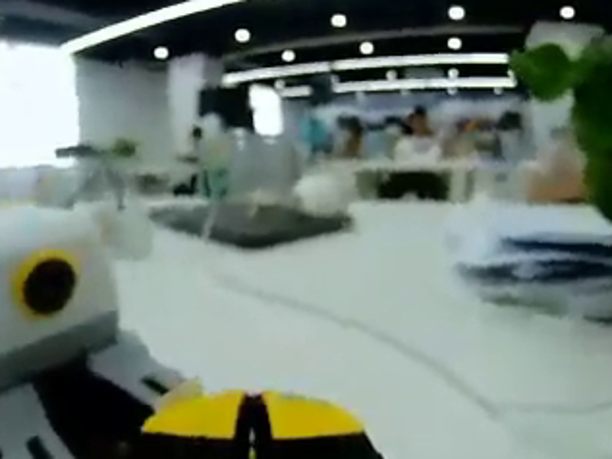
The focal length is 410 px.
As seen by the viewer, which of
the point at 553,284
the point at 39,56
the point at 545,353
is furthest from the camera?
the point at 39,56

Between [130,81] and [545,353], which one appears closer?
[545,353]

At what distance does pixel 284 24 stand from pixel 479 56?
9.125 ft

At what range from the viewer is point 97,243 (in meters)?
0.144

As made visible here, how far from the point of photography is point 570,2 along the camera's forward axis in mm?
3864

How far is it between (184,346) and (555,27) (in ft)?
19.487

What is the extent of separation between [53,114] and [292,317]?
5.188m

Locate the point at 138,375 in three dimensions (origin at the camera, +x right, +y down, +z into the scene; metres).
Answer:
(-0.069, 0.063, 0.156)

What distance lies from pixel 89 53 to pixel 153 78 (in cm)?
123.5

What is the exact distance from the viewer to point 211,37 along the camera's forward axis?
531.4 cm

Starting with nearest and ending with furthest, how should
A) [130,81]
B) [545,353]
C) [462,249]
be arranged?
[545,353] → [462,249] → [130,81]

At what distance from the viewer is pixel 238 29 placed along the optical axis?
520.5 centimetres

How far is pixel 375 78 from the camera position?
5220 millimetres

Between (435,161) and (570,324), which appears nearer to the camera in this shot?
(570,324)

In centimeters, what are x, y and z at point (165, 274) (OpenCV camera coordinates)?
(-17.2, 5.7, 48.3)

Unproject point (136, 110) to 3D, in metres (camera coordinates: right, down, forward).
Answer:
(-2.471, -1.753, 5.497)

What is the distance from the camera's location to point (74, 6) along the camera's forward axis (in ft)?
11.936

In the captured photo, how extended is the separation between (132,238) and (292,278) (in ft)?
0.888

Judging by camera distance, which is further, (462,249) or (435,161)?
(435,161)

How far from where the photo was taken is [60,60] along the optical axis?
4.281 meters

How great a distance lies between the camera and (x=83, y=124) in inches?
184.01

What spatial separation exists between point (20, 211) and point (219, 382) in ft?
0.565

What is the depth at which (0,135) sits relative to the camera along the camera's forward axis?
357.3 centimetres
